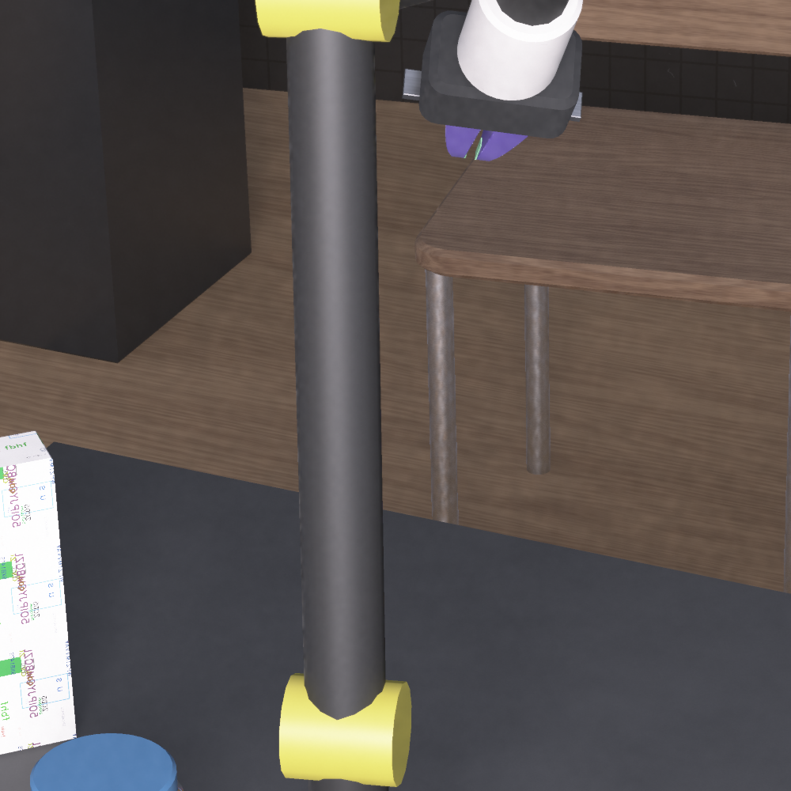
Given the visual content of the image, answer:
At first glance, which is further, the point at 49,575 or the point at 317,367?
the point at 49,575

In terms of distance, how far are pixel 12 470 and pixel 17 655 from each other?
12.2 centimetres

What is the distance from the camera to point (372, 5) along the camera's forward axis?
150.1 cm

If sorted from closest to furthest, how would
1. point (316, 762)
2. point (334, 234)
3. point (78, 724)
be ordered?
1. point (334, 234)
2. point (316, 762)
3. point (78, 724)

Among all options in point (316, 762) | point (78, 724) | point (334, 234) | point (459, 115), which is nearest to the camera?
point (334, 234)

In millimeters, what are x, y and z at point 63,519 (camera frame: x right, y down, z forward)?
(-224, 83, 2250)

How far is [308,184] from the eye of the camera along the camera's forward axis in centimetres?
154.8

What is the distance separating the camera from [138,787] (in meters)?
1.750

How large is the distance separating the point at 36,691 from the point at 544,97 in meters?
0.476

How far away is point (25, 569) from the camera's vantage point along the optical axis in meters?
1.944

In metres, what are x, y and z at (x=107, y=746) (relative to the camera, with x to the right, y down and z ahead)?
(-0.154, 0.188, 1.786)

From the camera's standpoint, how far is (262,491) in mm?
2277

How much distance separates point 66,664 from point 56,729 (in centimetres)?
4.5

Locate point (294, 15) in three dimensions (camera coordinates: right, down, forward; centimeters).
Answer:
(-4.6, -17.2, 151.2)

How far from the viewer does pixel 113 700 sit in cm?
204.4

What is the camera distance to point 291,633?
6.916ft

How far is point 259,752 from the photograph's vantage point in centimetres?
198.7

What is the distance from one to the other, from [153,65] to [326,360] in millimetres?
2634

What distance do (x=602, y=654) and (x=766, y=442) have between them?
1.940 metres

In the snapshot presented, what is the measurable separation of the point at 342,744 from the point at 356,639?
5.6cm

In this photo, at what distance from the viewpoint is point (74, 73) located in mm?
4059

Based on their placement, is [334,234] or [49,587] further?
[49,587]

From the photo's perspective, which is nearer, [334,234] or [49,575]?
[334,234]
